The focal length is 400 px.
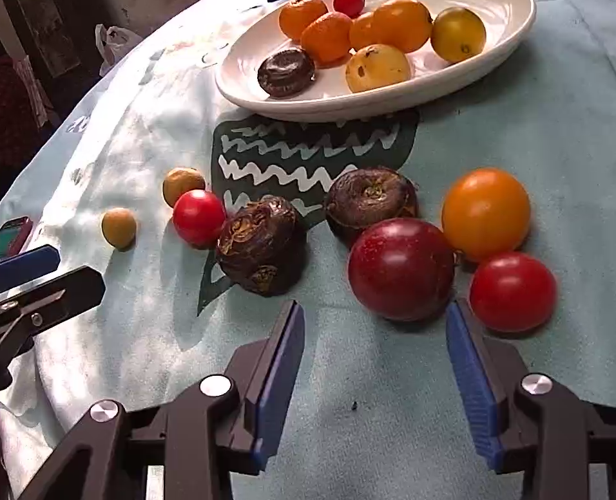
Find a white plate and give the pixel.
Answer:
[503, 38]

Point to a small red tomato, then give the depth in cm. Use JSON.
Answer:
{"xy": [513, 291], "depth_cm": 11.7}

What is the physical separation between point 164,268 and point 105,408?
154 mm

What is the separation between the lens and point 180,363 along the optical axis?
176 millimetres

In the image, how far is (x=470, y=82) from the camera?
201 mm

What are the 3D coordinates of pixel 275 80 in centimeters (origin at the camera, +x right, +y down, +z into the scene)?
(-2.6, -12.0, 26.5)

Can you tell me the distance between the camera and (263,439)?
0.249ft

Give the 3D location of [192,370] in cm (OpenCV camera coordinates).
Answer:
(-5.3, 5.5, 17.0)

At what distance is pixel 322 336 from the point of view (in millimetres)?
159

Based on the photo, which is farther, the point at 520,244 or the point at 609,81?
the point at 609,81

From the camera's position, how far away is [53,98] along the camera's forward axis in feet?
5.289

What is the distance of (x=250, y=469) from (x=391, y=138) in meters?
0.188

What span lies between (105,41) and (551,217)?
1.463 meters

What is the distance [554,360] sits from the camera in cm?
11.4

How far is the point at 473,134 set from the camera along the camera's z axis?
7.53 inches

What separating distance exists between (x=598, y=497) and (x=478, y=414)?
63mm

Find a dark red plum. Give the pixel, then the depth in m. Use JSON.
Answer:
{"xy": [401, 268], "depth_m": 0.129}

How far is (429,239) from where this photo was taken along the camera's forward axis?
13.0 cm

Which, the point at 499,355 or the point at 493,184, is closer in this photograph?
the point at 499,355

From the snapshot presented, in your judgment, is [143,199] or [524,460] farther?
[143,199]
